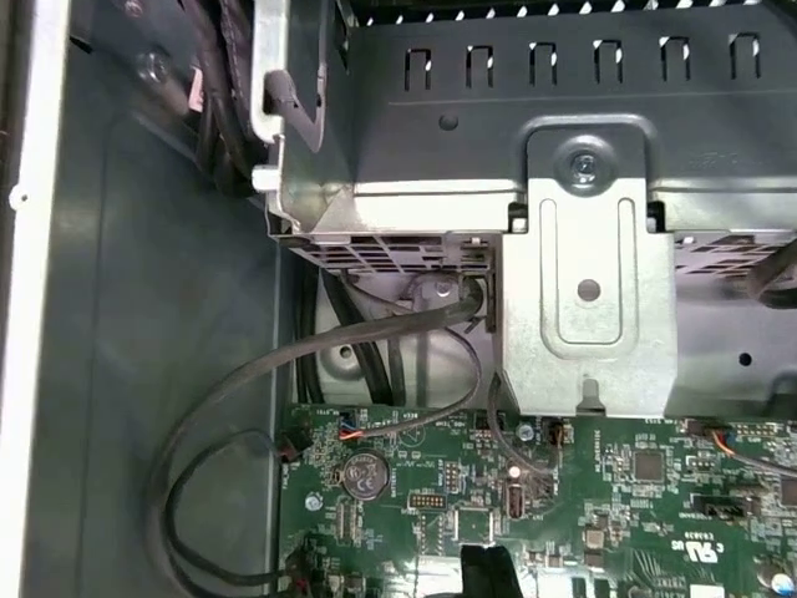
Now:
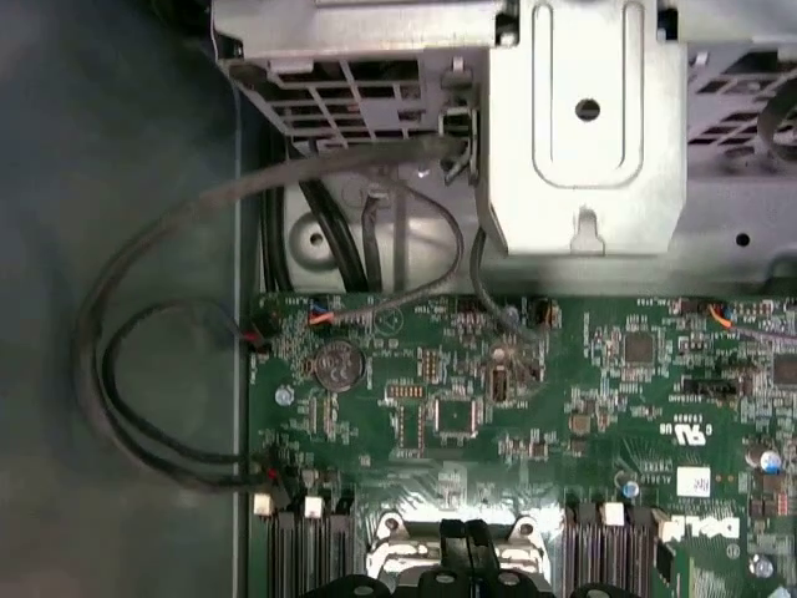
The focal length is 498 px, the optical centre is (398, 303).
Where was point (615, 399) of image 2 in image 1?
[627, 514]
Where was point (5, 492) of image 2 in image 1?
out of view
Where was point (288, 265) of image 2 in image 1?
[319, 374]
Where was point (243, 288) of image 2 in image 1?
[278, 401]
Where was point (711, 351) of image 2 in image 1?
[719, 470]
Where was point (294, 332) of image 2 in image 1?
[324, 441]
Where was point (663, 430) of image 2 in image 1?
[674, 546]
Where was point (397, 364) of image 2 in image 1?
[420, 474]
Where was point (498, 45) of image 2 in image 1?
[510, 231]
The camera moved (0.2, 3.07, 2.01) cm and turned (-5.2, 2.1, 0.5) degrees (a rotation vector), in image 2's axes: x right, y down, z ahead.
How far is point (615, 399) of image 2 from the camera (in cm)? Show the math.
Match in image 1: (627, 514)
Lens distortion: small
Corrected for the turn = (627, 514) rotated by (5.2, -2.1, -0.5) degrees = (600, 458)
Shift in y = 458 − 399 = 59 px
Pixels from centre = 458 − 303 = 155 px
Depth = (focal length × move down − pixels from centre × move ahead) ÷ shift = (498 × 3.07 − 155 × 2.01) ÷ 59 = (1528.86 − 311.55) ÷ 59 = 1217.31 ÷ 59 = 20.6 cm
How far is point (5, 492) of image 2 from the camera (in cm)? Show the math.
Match in image 1: out of view, so can't triangulate
Estimated depth ≈ 9.5 cm
